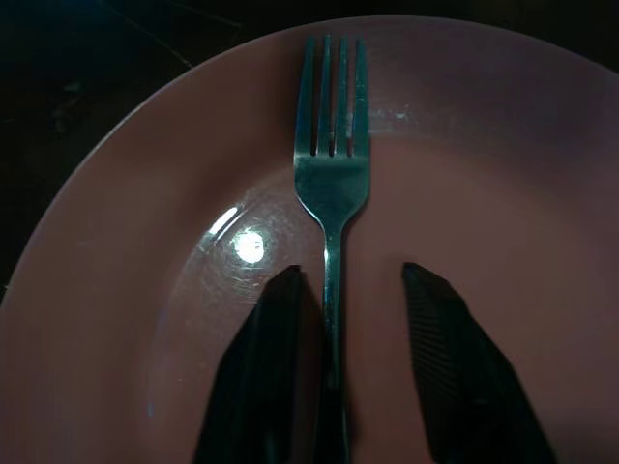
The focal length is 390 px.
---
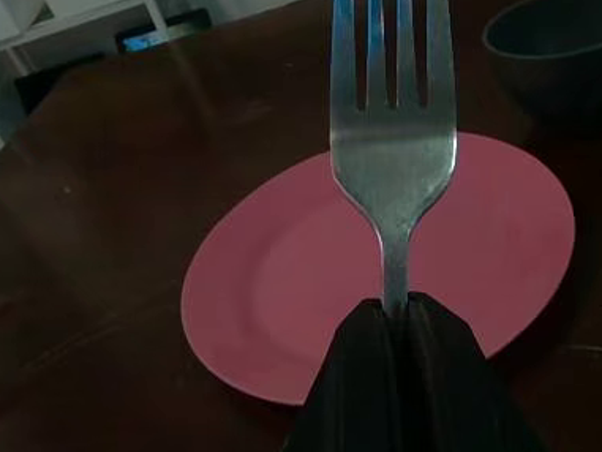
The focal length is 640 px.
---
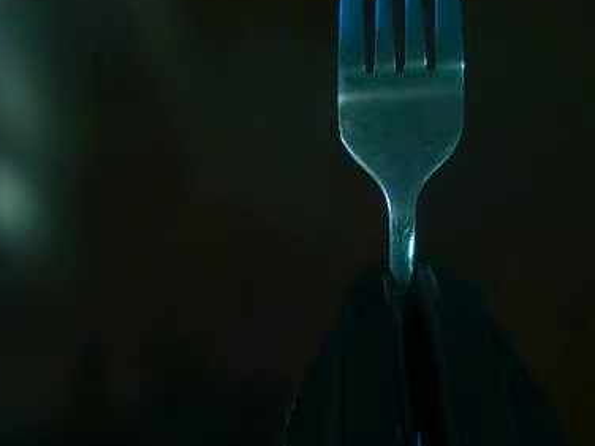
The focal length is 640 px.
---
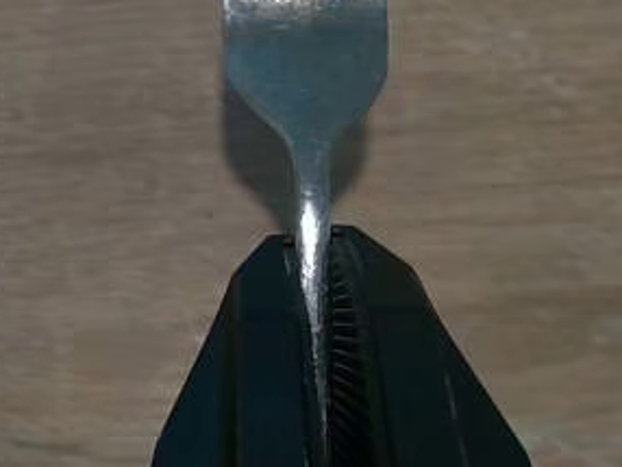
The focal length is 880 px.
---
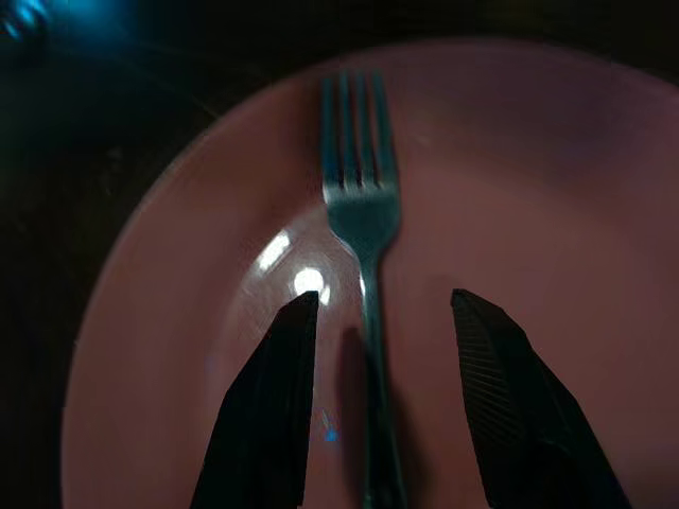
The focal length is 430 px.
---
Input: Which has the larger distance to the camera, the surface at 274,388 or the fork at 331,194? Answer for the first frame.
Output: The more distant is the fork at 331,194.
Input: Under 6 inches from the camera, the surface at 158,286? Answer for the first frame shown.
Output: Yes.
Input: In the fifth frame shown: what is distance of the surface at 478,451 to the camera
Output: Estimated at 3.2 inches.
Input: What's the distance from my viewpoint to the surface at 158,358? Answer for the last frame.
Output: About 4.7 inches.
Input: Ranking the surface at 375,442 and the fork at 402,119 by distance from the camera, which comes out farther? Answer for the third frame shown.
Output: The fork at 402,119 is the farther one.
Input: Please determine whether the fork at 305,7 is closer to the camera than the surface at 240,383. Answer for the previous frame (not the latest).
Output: No.
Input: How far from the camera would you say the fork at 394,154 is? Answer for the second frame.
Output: Somewhere near 4.7 inches.
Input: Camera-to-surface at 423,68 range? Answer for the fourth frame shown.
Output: The surface at 423,68 sits about 5.5 inches away.
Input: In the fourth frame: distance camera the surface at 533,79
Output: Estimated at 5.5 inches.
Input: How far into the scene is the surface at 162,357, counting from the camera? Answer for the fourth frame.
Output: Around 4.6 inches.
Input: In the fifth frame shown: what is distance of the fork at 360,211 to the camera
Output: It's roughly 4.9 inches from the lens.
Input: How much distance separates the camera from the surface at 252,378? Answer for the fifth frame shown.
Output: Maybe 2.9 inches.
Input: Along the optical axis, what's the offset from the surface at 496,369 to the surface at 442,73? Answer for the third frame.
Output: Close to 1.5 inches.
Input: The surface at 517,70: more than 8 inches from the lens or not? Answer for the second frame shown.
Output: Yes.
